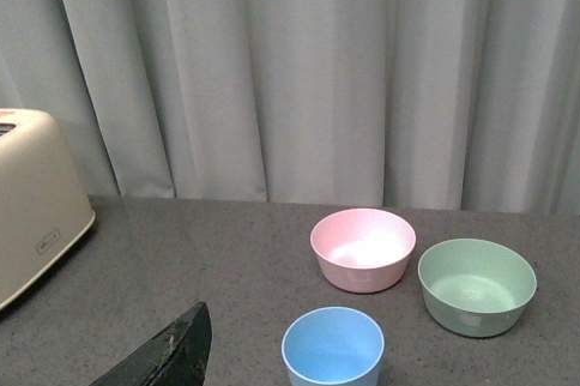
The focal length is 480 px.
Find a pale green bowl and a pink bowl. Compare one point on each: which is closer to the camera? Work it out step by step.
Pale green bowl: at (477, 283), depth ≈ 54.0 cm
Pink bowl: at (362, 249), depth ≈ 60.0 cm
Comparison: 54.0 < 60.0
Closer: pale green bowl
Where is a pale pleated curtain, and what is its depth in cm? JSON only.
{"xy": [332, 46], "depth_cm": 56.7}
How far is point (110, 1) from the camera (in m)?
0.559
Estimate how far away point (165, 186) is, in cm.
72.1
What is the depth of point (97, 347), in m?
0.470
